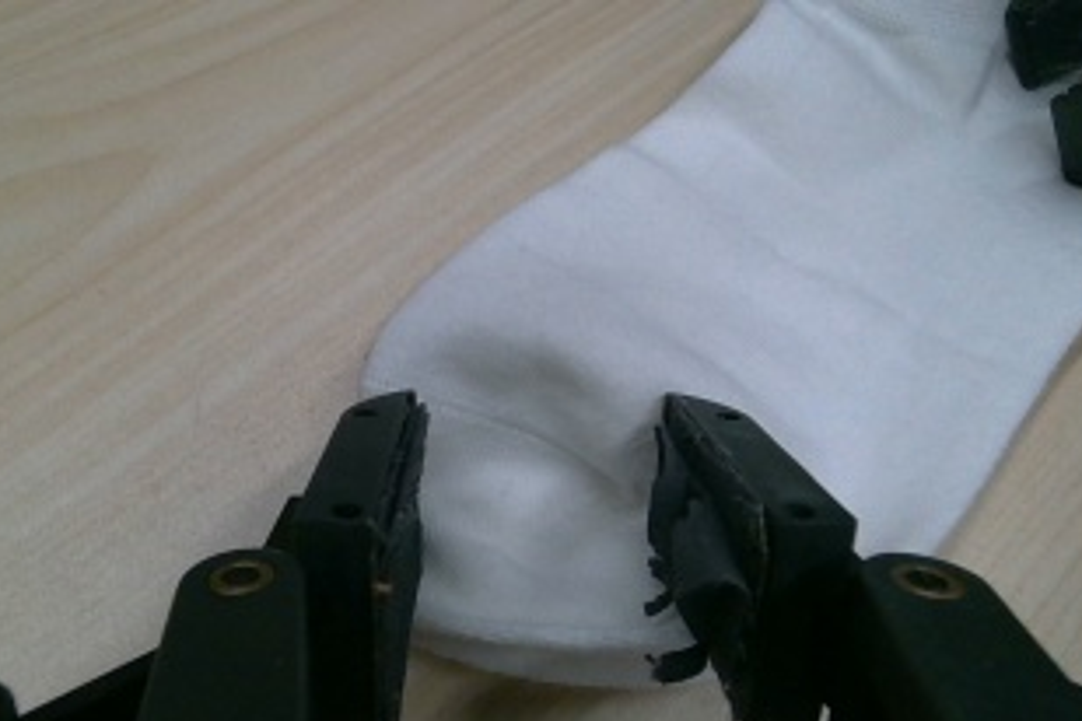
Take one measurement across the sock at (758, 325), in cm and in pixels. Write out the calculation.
True size: about 8.2 cm
Edge pixels: (615, 148), (937, 545)
Size in pixels = sqrt((937 - 615)^2 + (545 - 148)^2) = 511 px
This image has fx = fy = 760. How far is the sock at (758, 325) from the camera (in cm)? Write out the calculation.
Depth = focal length * true size / size in pixels = 760 * 8.2 / 511 = 12.2 cm
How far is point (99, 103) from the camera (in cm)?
14.4
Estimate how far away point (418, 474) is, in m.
0.09
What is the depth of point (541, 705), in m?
0.10
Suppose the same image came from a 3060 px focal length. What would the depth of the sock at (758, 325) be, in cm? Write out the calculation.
Depth = focal length * true size / size in pixels = 3060 * 8.2 / 511 = 49.1 cm
